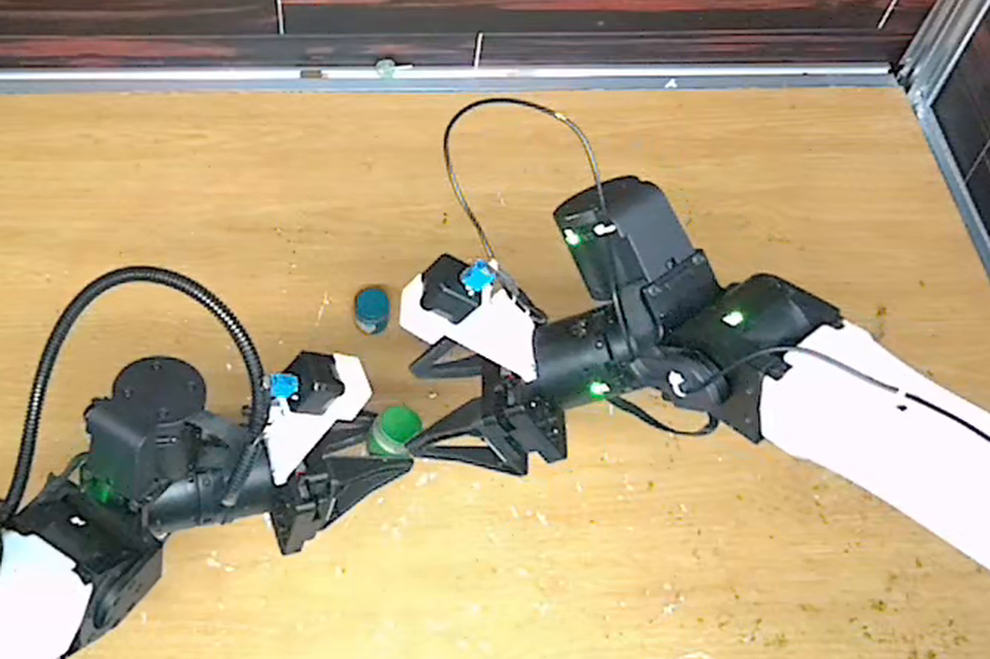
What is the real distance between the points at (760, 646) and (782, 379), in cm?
40.7
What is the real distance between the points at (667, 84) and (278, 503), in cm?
74.4
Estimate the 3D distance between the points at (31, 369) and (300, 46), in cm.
61.2
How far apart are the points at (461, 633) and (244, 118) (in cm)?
58.8
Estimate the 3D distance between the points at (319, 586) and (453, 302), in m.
0.360
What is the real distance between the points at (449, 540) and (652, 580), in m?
0.167
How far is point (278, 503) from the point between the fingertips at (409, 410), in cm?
11.0
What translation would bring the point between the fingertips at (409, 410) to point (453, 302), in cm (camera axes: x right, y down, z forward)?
2.1, -8.6, -10.8
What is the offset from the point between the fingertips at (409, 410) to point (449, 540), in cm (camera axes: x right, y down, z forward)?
4.1, 13.7, 14.4
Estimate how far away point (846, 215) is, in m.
1.106
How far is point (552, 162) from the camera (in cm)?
117.9
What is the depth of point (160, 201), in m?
1.134
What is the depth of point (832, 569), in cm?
88.5
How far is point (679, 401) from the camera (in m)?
0.598
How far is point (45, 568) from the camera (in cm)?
60.4
